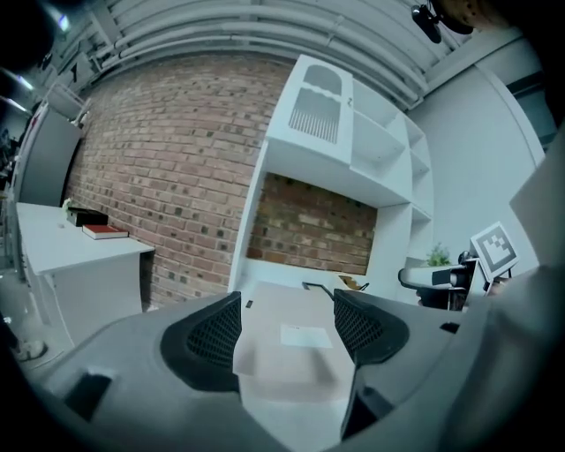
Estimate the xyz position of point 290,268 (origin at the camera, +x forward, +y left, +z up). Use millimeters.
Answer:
(624, -18, -203)

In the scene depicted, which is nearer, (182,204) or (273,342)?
(273,342)

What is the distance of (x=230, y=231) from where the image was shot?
0.646m

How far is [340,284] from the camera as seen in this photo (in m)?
0.499

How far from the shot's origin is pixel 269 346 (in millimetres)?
160

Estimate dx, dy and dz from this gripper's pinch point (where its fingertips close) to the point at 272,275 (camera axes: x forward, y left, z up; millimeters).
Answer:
(495, 74, -179)

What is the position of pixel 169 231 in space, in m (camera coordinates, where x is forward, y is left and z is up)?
(0.581, 0.627, -0.027)

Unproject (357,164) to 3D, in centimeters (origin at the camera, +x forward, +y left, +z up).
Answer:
(71.1, -42.7, 37.5)

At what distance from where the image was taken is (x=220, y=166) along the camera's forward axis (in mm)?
635

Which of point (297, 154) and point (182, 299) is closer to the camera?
point (297, 154)

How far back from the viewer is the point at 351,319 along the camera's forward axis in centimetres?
6.4

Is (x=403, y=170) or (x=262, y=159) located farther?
(x=403, y=170)

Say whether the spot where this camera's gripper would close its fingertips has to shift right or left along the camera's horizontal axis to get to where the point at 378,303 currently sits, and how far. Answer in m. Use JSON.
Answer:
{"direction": "right", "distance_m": 0.041}

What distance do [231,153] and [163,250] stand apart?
25.62 inches

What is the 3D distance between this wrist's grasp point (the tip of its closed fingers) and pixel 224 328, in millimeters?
65

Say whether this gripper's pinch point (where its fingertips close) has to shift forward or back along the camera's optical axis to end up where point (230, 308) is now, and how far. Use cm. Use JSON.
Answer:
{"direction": "back", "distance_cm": 3.8}

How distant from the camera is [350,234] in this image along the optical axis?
2.533 ft

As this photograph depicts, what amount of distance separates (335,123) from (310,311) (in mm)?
631

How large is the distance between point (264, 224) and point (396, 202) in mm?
697

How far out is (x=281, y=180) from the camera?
0.695 m

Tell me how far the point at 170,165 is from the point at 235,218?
504mm

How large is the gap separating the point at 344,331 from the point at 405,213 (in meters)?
0.739

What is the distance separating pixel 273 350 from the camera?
0.507 feet

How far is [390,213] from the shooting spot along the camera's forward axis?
0.627m

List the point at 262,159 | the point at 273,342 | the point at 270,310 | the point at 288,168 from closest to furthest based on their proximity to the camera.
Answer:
1. the point at 273,342
2. the point at 270,310
3. the point at 262,159
4. the point at 288,168

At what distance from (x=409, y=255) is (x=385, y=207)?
30.2 centimetres

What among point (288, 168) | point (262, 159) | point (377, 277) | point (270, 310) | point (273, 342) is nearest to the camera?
point (273, 342)
